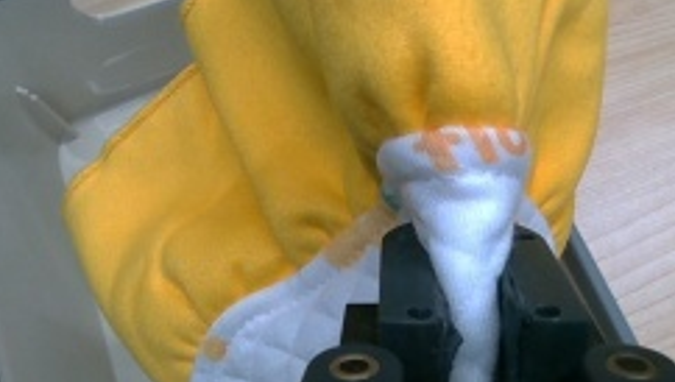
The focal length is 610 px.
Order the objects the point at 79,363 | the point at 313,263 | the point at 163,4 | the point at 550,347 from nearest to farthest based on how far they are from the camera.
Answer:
the point at 550,347 → the point at 313,263 → the point at 79,363 → the point at 163,4

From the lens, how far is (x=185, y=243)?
0.536 ft

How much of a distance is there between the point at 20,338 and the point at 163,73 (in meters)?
0.149

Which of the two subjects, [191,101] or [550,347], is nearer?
[550,347]

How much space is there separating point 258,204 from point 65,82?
0.607 ft

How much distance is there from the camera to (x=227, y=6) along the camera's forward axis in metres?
0.142

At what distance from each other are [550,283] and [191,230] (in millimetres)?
109

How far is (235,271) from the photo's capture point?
0.489ft

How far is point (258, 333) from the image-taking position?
137 mm

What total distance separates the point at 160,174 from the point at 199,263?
0.035 m

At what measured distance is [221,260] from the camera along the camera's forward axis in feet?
0.498

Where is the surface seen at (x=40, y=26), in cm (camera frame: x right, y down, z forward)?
(-12.3, -6.8, 27.0)

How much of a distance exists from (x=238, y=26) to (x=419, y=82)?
0.230 feet

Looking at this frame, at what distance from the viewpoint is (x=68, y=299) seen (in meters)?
0.263

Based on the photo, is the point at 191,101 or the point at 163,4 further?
the point at 163,4

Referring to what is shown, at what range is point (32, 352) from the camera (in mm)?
221

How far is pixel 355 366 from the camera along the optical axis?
0.073 meters

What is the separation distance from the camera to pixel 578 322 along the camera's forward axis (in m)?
0.072

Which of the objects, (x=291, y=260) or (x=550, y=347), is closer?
(x=550, y=347)

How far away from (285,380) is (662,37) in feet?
0.968

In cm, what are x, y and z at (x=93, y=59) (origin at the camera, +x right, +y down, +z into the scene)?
(-11.1, -5.9, 29.5)

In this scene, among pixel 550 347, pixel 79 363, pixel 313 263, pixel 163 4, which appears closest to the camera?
pixel 550 347

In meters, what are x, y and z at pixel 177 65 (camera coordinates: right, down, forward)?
(-0.079, -0.062, 0.315)
